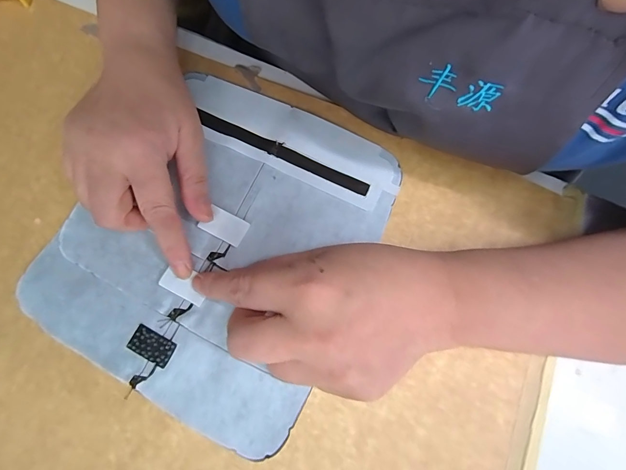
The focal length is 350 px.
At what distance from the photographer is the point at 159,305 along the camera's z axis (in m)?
0.228

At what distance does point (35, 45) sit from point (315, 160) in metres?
0.260

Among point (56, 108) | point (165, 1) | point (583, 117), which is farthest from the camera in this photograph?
point (56, 108)

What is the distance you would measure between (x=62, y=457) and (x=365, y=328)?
19.3 centimetres

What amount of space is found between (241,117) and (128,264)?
5.35 inches

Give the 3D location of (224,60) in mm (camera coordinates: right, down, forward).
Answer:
(-74, -146, 277)

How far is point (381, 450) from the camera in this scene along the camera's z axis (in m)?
0.218

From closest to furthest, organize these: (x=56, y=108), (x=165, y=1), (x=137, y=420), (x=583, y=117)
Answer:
(x=583, y=117) → (x=137, y=420) → (x=165, y=1) → (x=56, y=108)

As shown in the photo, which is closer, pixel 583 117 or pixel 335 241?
pixel 583 117

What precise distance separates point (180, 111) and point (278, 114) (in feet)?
0.253

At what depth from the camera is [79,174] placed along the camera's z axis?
0.204m

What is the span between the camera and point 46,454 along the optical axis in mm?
205

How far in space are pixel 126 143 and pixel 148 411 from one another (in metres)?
0.160

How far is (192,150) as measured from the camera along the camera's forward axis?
0.226 meters

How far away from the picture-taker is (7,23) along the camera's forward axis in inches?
10.71

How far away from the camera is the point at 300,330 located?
0.575 feet

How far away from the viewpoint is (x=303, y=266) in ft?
0.610

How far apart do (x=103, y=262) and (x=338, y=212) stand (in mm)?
165

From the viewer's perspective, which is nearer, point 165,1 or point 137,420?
point 137,420

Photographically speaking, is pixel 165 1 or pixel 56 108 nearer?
pixel 165 1

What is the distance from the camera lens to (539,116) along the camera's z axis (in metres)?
0.179

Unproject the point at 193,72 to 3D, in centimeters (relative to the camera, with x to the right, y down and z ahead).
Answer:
(-9.8, -13.3, 27.1)

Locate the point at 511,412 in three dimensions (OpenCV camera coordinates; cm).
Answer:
(11.6, 10.4, 22.8)
